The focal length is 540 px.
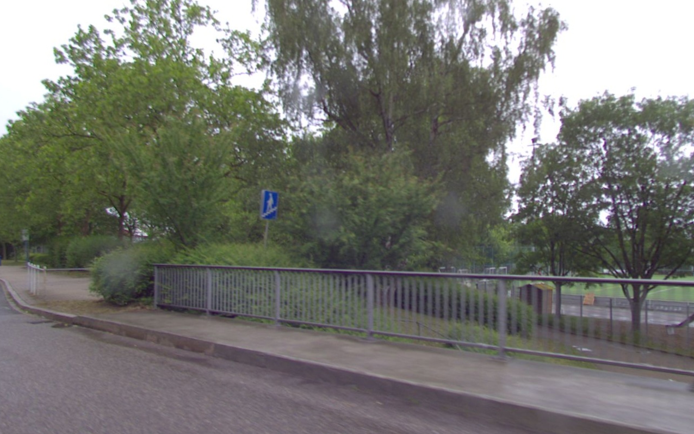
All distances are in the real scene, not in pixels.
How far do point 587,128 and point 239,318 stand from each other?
74.3ft

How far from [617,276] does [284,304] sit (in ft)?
80.7

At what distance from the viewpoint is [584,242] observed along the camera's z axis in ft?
97.4

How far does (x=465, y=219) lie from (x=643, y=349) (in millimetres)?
14390

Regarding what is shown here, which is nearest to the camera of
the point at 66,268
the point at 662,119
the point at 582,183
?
the point at 662,119

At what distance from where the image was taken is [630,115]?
2595 cm

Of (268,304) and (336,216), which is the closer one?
(268,304)

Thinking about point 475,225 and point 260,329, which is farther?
point 475,225

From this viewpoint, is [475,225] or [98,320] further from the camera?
[475,225]

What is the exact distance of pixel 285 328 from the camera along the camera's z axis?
1067 centimetres

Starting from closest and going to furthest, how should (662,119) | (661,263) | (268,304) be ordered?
(268,304)
(662,119)
(661,263)

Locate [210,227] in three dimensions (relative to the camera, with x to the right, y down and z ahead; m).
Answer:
(-3.42, 0.26, 13.80)

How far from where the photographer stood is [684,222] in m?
28.6

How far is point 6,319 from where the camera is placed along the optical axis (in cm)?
1463

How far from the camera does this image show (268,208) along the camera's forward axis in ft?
56.6

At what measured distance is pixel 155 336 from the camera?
39.9ft

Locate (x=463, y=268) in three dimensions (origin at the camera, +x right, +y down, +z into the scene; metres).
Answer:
(6.82, 2.91, 31.28)

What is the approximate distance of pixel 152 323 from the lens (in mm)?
12231

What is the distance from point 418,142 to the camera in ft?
69.8

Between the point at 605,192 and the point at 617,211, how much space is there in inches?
293

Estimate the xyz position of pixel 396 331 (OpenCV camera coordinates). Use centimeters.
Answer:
(106, 236, 1140)

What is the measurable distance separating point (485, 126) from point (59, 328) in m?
15.2

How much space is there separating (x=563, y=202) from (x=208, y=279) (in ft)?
86.7
